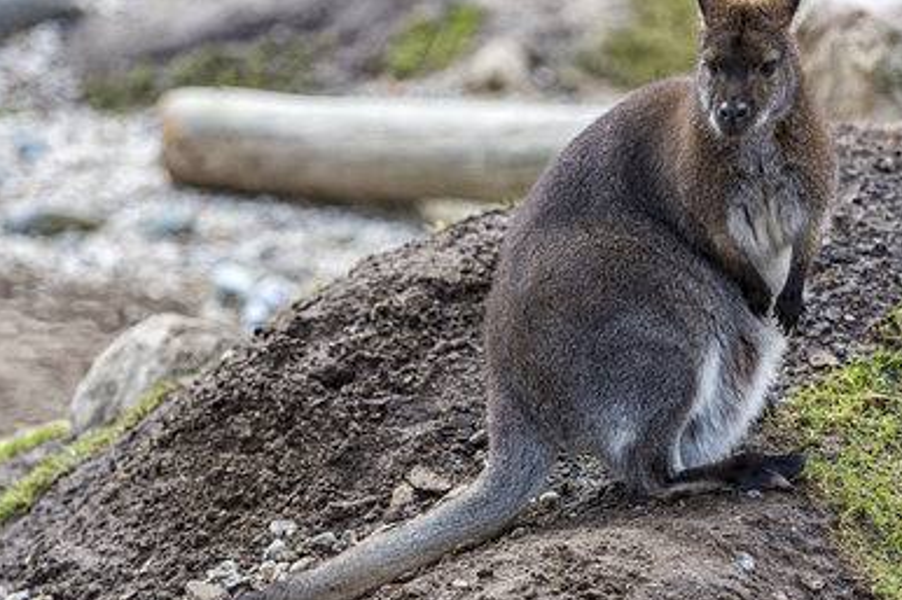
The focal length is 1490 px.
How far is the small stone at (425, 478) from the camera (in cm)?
528.9
